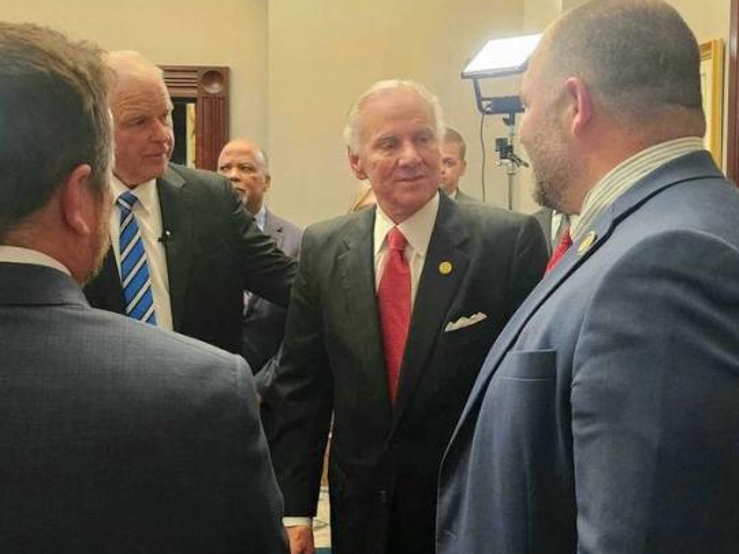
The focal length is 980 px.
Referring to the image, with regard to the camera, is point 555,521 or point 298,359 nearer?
point 555,521

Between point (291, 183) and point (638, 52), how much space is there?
5.15 meters

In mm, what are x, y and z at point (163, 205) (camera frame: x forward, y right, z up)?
(2077, -441, 154)

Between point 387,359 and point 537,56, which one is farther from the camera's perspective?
point 387,359

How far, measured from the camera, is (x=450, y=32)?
625 centimetres

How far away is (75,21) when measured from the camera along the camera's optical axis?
6499 millimetres

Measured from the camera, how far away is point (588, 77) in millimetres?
1245

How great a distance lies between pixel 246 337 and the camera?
11.6 feet

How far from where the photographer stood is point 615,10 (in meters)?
1.23

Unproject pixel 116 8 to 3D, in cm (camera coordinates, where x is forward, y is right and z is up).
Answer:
(656, -172, 183)

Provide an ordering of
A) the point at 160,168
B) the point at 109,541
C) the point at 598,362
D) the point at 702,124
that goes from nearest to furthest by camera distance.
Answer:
1. the point at 109,541
2. the point at 598,362
3. the point at 702,124
4. the point at 160,168

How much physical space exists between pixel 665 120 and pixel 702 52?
2.72 metres

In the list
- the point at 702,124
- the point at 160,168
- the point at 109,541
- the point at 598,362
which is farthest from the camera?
the point at 160,168

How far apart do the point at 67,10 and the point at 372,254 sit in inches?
202

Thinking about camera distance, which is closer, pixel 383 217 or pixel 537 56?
pixel 537 56

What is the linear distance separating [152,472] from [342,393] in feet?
3.99

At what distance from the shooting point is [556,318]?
1.16 m

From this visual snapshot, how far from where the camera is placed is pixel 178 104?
265 inches

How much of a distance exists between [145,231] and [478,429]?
3.42ft

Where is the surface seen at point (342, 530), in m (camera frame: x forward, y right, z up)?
(2.07, -0.06, -0.53)

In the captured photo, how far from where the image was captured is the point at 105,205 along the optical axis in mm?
989

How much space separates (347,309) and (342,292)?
0.13 feet

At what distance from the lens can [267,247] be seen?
227 cm
